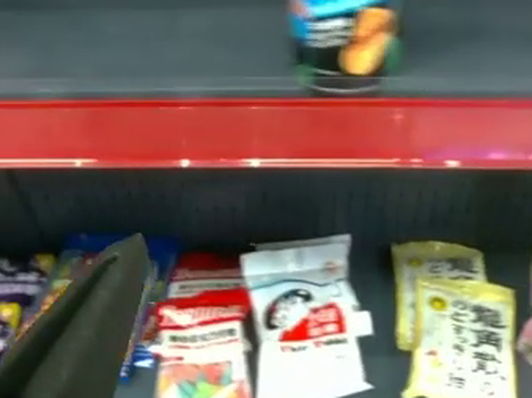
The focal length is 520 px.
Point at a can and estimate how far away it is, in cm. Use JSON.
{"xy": [345, 18], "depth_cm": 27.8}
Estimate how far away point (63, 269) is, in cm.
73.5
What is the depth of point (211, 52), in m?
0.350
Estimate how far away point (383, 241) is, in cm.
79.4
